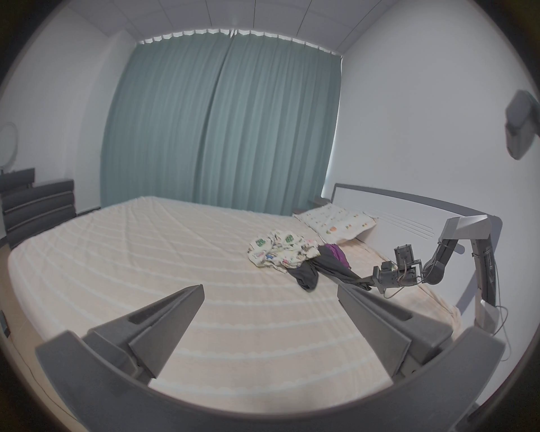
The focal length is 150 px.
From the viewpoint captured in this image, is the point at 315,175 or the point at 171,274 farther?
the point at 315,175

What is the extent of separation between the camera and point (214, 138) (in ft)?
5.002

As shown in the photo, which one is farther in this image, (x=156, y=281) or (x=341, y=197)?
(x=341, y=197)

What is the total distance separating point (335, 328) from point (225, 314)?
303mm

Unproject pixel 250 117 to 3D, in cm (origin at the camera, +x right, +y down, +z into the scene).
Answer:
(-21.7, -116.1, 151.7)

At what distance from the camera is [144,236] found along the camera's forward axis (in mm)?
570

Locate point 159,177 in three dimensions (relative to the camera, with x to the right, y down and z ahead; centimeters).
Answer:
(-140.1, -48.7, 155.7)

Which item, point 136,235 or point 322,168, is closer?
point 136,235

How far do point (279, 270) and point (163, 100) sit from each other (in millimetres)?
2317

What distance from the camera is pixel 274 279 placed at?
1.664 feet

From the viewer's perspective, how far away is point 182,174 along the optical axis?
1.573 m

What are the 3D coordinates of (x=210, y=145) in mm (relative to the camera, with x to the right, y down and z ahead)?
(-685, -822, 1539)

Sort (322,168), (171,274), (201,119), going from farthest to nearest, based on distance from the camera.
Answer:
(322,168), (201,119), (171,274)

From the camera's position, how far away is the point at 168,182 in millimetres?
1583

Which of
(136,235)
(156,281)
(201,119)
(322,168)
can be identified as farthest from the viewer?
(322,168)

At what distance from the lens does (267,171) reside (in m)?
1.709

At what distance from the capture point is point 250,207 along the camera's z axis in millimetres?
1803

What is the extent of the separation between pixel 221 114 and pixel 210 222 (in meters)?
1.352

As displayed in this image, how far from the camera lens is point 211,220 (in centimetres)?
98.3

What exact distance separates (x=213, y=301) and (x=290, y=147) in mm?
1744

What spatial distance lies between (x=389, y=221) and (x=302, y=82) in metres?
1.904

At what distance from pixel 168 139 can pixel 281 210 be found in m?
1.712

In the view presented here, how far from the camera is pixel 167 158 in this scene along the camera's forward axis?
1513 millimetres
